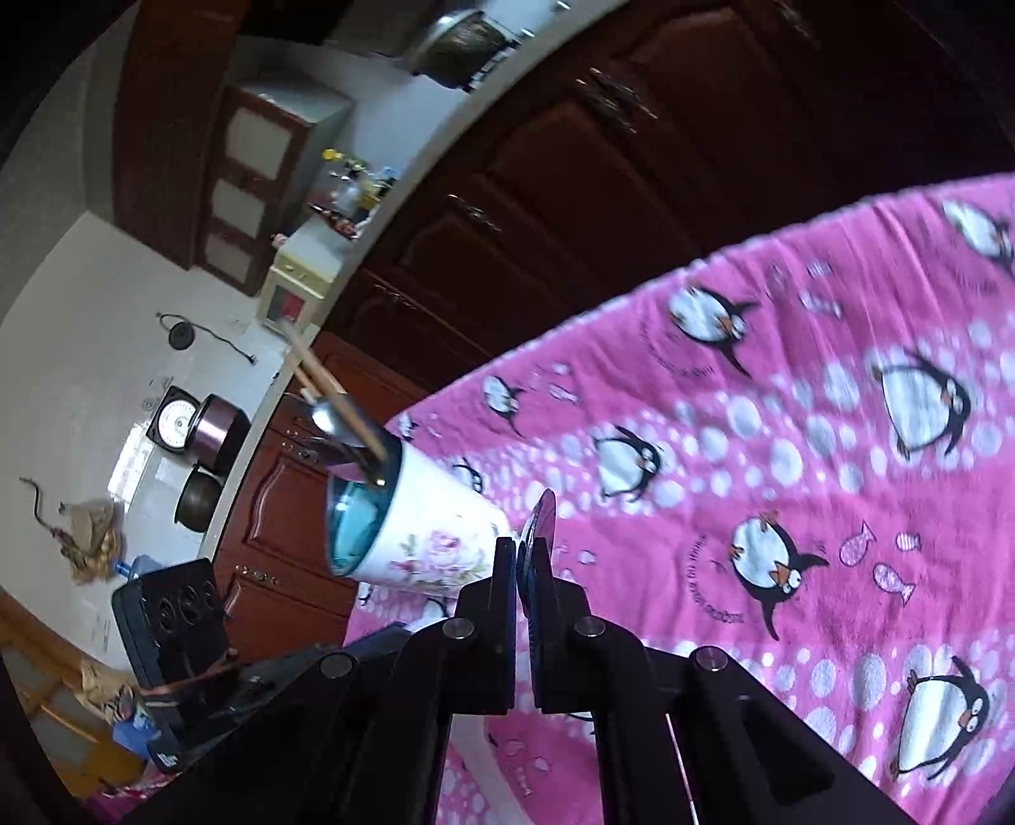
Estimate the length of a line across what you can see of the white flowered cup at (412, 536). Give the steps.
Real size ≈ 10.0 cm
Endpoints: (401, 589), (429, 459)
Apparent size = √((429 − 401)² + (589 − 459)²) = 133 px
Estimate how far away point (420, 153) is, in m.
0.646
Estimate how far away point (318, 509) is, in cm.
117.1
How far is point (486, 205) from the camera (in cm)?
77.1
